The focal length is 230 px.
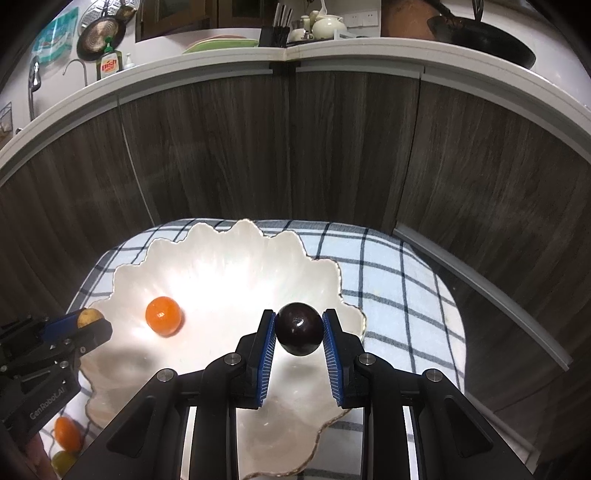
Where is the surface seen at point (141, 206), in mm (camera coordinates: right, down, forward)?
(-385, -117, 453)

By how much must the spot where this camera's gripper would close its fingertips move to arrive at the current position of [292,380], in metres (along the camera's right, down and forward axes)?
(-0.007, 0.082, 0.062)

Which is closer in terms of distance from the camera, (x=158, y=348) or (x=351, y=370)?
(x=351, y=370)

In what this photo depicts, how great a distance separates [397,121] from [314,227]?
0.265m

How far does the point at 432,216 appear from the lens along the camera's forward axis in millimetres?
391

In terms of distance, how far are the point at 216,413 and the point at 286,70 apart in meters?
0.699

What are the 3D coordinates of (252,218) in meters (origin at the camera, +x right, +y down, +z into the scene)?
(-0.150, -0.114, 0.714)

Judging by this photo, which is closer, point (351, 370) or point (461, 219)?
point (351, 370)

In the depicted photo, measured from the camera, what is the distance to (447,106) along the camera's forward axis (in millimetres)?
256

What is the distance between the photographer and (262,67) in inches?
17.19

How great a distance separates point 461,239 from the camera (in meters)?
0.356

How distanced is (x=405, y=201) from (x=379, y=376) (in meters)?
0.440

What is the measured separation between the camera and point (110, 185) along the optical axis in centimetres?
36.8

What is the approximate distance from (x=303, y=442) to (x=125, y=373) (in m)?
0.197

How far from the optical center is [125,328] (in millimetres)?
201

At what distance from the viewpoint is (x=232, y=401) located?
0.058m

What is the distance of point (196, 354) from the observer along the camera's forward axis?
0.210m

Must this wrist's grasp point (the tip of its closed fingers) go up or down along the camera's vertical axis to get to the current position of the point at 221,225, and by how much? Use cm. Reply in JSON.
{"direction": "up", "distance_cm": 8.6}

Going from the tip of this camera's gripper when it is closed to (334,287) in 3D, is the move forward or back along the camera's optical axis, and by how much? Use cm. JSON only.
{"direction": "forward", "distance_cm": 8.3}

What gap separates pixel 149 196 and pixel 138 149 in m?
0.123

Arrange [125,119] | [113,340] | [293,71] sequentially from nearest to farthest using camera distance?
[113,340] → [125,119] → [293,71]

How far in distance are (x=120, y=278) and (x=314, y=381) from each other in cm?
24.7

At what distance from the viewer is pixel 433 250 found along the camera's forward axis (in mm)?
420

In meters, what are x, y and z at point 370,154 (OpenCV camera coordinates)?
(0.154, -0.216, 0.440)

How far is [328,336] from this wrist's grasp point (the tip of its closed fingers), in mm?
36

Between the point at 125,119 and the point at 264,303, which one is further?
the point at 125,119

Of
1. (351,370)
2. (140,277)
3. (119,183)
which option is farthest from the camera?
(119,183)
